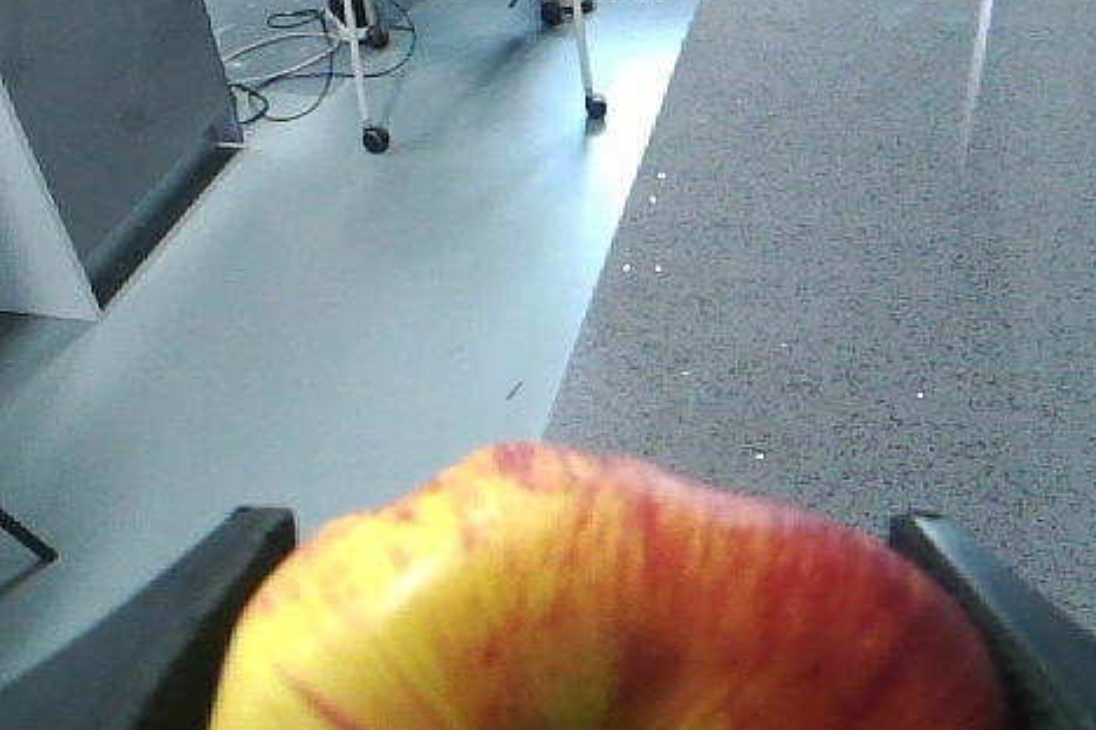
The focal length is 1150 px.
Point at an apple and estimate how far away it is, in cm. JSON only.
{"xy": [600, 696], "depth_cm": 8.7}
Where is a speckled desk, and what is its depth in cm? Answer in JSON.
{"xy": [975, 202], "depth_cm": 84.8}
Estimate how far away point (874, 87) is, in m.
0.99
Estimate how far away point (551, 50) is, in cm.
292.6
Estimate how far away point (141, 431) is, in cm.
193.5
